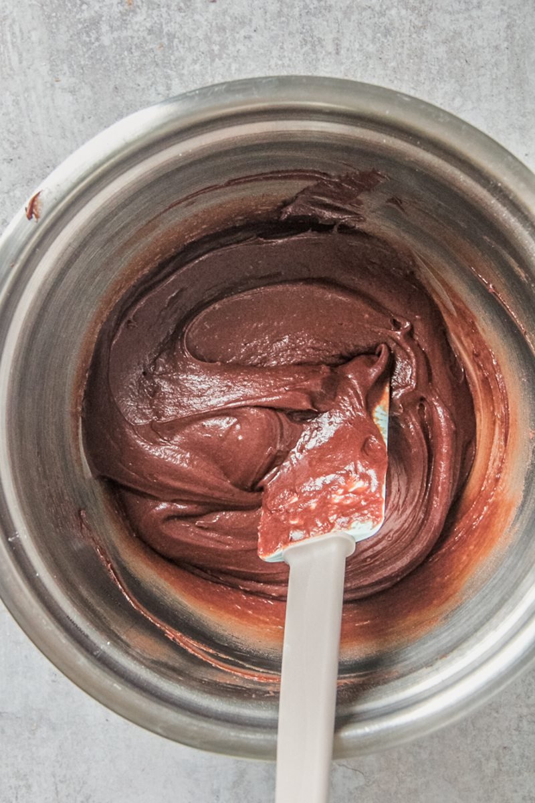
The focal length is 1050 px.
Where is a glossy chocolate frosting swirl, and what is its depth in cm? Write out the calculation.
Pixel: (266, 385)
Edges: (89, 459), (443, 328)
Apparent size = √((443 − 89)² + (459 − 328)²) = 377 px
Physical size ≈ 16.5 cm
Depth = focal length × physical size ÷ apparent size = 1050 × 16.5 ÷ 377 = 46.0 cm
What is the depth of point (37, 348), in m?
0.41
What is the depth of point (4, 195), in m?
0.49
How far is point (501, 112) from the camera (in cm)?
48.4
